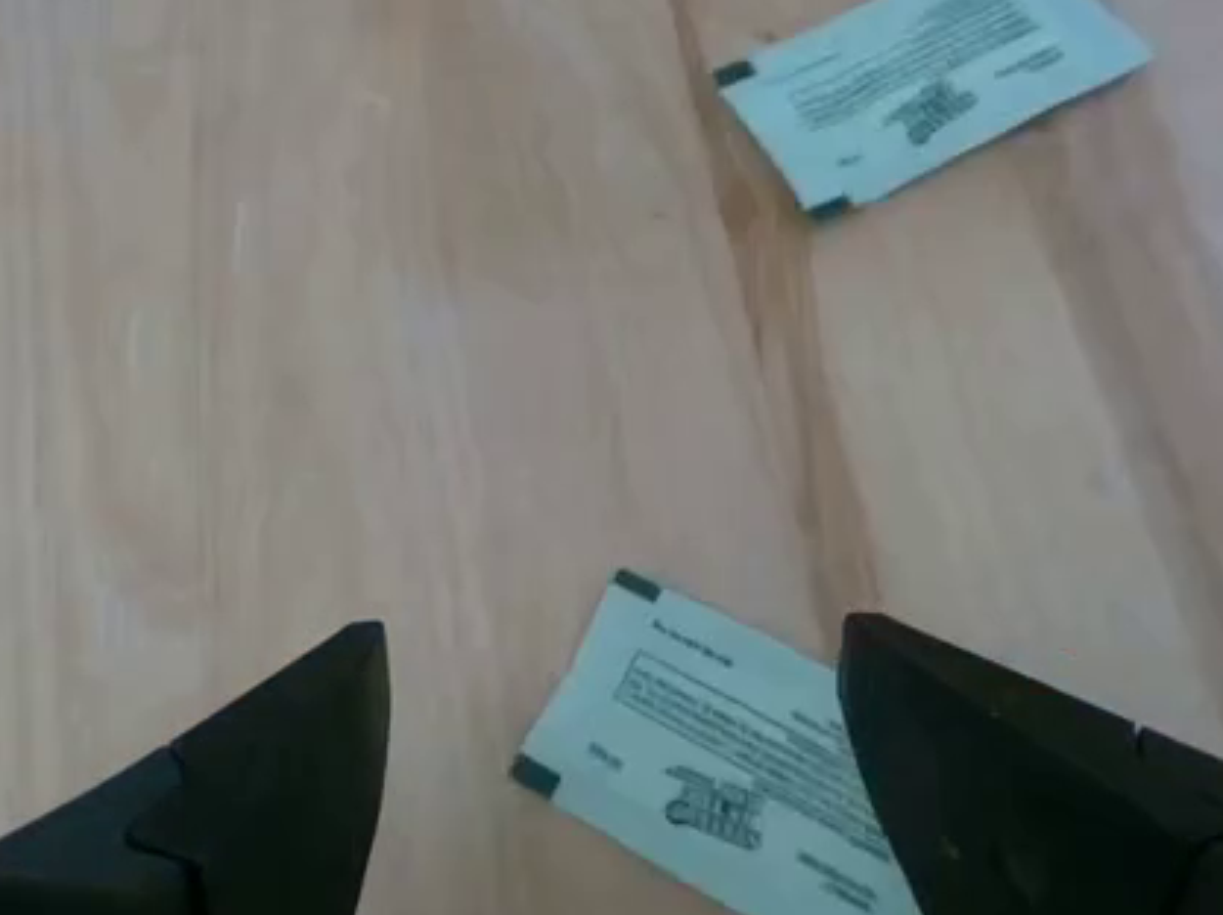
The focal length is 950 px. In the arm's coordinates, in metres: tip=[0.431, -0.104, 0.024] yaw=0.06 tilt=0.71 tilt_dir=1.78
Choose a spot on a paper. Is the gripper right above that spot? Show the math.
Paper: pixel (869, 101)
Going straight down, the gripper lands at: (617, 684)
Gap right in the image ≈ 0.046 m
Gap up in the image ≈ 0.094 m
Image right, in the arm's axes = (cos(yaw), sin(yaw)) = (cos(0.06), sin(0.06)) = (0.998, 0.060)
Image up, in the arm's axes = (-sin(yaw), cos(yaw)) = (-0.060, 0.998)
Move = gap right × image right + gap up × image up = 0.046 × (0.998, 0.060) + 0.094 × (-0.060, 0.998) = (0.040, 0.097) m
Goal = tip + move = (0.431, -0.104) + (0.040, 0.097) = (0.471, -0.007) m
Length of the move = √(0.040² + 0.097²) = 0.105 m
Lined up (within 0.02 m)? 0.105 ≥ 0.02, so no
